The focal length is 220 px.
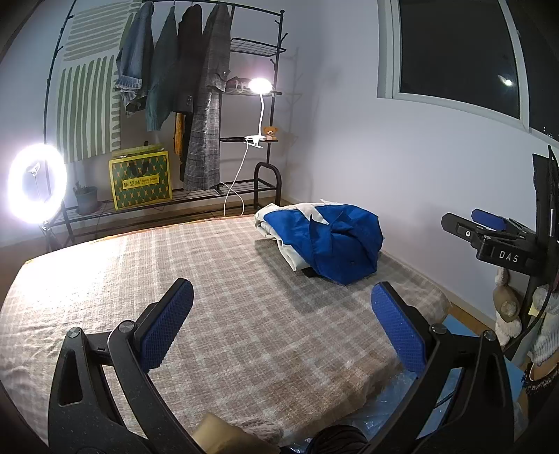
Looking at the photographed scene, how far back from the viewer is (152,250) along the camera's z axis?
49.2cm

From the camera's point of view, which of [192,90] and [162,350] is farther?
[192,90]

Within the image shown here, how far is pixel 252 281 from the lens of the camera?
0.44m

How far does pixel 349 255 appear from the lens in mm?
478

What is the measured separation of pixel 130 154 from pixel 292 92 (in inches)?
52.66

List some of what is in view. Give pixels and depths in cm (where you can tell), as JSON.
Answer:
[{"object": "plaid-covered bed", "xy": [196, 279]}, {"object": "yellow-green bag", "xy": [140, 182], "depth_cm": 90.1}, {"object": "ring light", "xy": [37, 183]}, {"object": "clip lamp", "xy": [259, 87], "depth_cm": 87.3}, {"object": "black clothes rack", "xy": [222, 139], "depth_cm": 112.2}]

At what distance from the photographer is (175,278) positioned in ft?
1.35

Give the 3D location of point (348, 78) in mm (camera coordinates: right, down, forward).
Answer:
(433, -899, 1088)

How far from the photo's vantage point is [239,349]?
285 mm

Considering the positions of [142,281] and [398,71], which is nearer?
[142,281]

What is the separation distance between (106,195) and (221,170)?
2.855ft

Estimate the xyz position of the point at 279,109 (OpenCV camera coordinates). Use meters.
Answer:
(-0.002, -0.925, 1.604)

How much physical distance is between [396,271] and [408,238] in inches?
23.64

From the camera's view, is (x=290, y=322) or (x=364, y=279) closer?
(x=290, y=322)

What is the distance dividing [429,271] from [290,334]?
3.091 ft

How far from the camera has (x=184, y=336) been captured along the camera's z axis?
0.29m

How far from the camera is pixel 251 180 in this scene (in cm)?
157.9

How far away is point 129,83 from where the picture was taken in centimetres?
53.8
